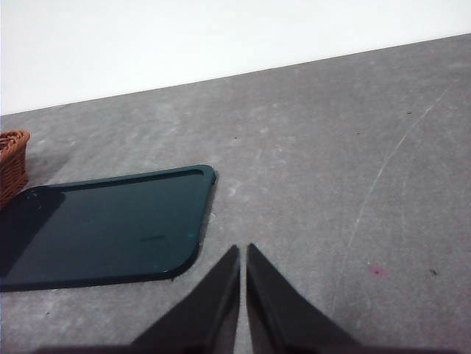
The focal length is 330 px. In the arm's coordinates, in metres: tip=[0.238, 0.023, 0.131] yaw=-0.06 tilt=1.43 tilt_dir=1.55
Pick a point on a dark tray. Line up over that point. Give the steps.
Dark tray: pixel (111, 229)
Spot straight below the gripper: below the image
Gap right in the image ≈ -0.161 m
Gap up in the image ≈ 0.176 m
Image right, in the arm's axes = (cos(yaw), sin(yaw)) = (cos(-0.06), sin(-0.06)) = (0.998, -0.060)
Image up, in the arm's axes = (-sin(yaw), cos(yaw)) = (0.060, 0.998)
Move = gap right · image right + gap up · image up = -0.161 · (0.998, -0.060) + 0.176 · (0.060, 0.998) = (-0.150, 0.185) m
New position = tip + move = (0.238, 0.023) + (-0.150, 0.185) = (0.088, 0.208) m
Length of the move = √((-0.150)² + 0.185²) = 0.238 m
Already lined up (within 0.02 m)? 0.238 ≥ 0.02, so no
